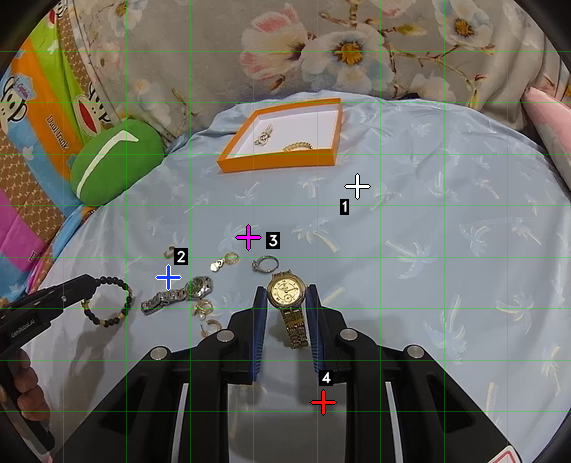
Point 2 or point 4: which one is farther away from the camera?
point 2

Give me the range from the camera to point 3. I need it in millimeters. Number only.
238

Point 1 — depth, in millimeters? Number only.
261

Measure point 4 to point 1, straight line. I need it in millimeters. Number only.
237

